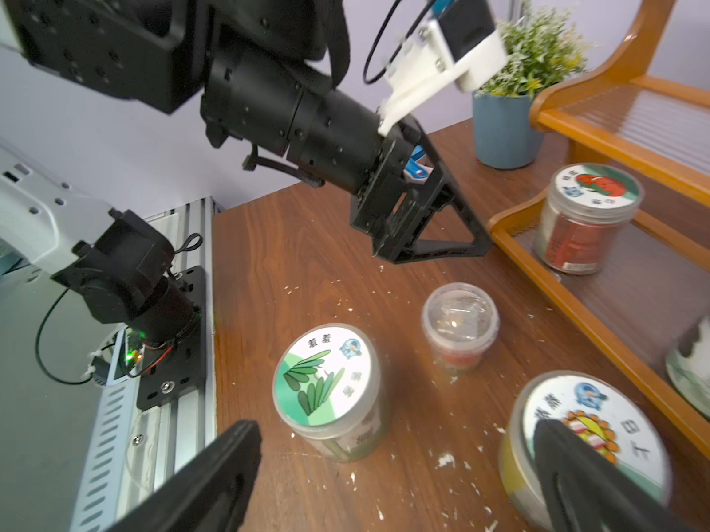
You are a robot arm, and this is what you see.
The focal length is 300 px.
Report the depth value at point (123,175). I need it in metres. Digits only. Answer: 0.600
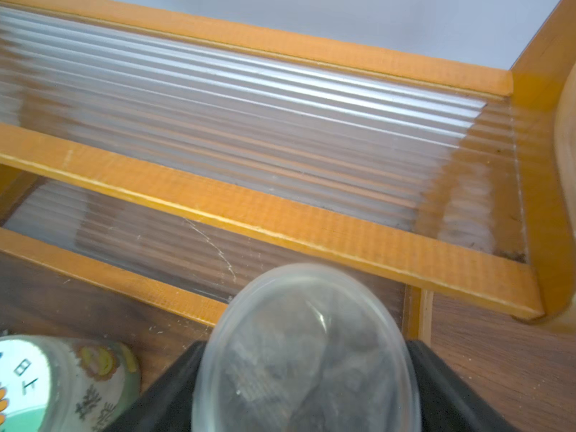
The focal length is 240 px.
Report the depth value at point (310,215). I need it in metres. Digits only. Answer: 0.111
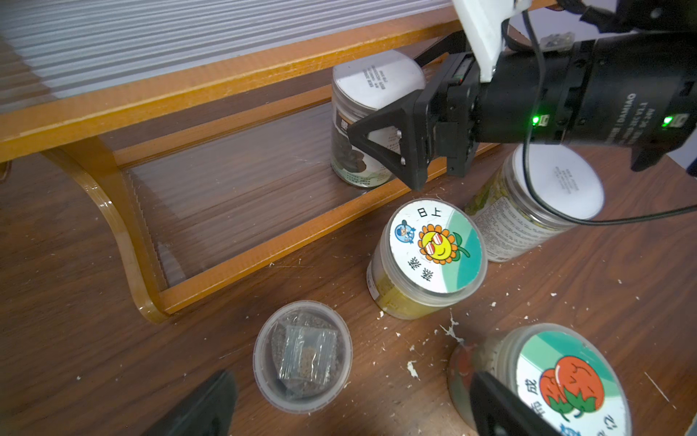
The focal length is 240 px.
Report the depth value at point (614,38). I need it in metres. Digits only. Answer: 0.138
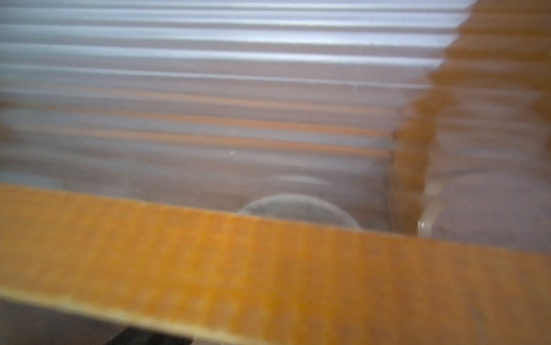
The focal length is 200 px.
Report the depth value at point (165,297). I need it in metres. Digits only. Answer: 0.070
